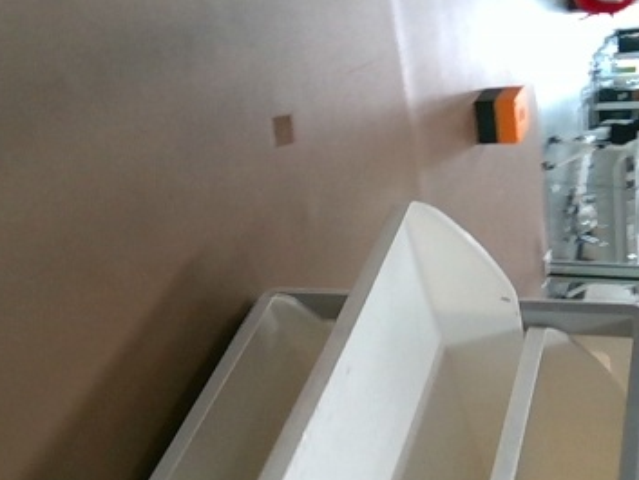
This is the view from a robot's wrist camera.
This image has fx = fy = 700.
Question: Which is farther out, point (8, 412) or point (326, 221)?
Answer: point (326, 221)

Question: Between point (78, 194) and point (462, 80), which is nearer the lens?
Answer: point (78, 194)

Question: Work out how far point (438, 191) is from the camera's viewpoint. Report lengths in centimeters. A rough figure will do.
Answer: 93 cm

Question: Please tell me the depth of point (66, 17) as seen from the camera. Report lengths in centimeters. A rough figure will do.
Answer: 39 cm

Question: So how far away from us is point (96, 87) in this picture, in centimeters? A rough figure will do.
Answer: 41 cm

Question: What's the 3D distance point (438, 191) to point (326, 221), in centimeters? A rough figure will do.
Answer: 33 cm

